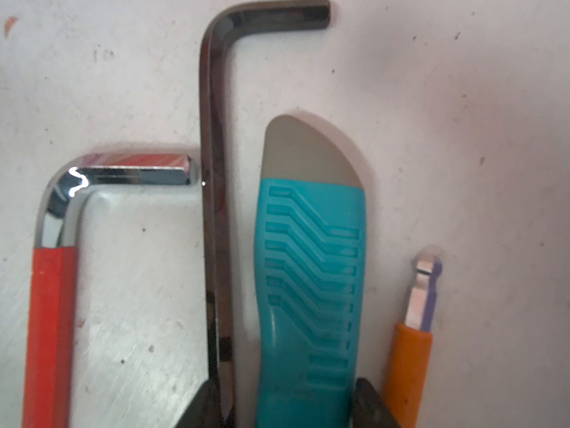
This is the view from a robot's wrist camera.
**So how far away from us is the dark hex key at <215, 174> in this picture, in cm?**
10.7 centimetres

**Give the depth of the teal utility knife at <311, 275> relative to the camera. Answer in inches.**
3.8 inches

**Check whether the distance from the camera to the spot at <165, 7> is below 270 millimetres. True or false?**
True

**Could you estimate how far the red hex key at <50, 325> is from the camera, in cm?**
10.2 centimetres

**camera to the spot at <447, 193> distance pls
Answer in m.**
0.111 metres

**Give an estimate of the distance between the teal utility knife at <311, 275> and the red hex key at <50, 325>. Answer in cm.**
8.4 centimetres

